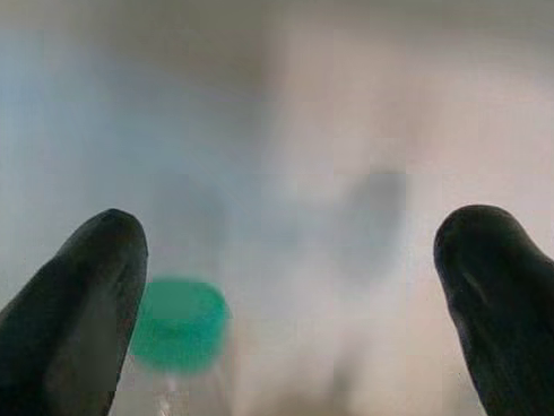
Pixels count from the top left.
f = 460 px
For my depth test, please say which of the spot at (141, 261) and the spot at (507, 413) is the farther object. the spot at (141, 261)
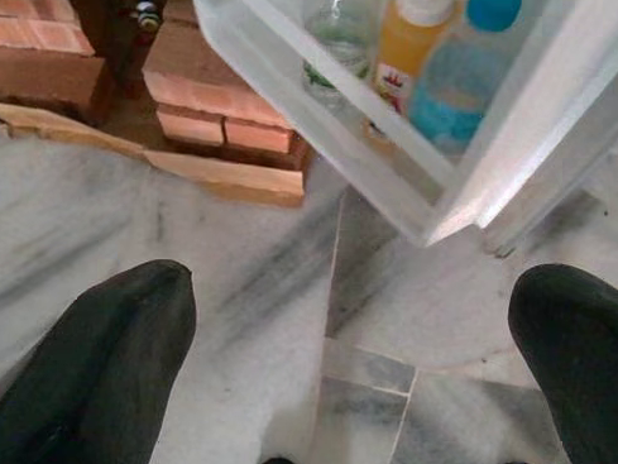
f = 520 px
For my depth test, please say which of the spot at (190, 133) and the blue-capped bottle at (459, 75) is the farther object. the spot at (190, 133)
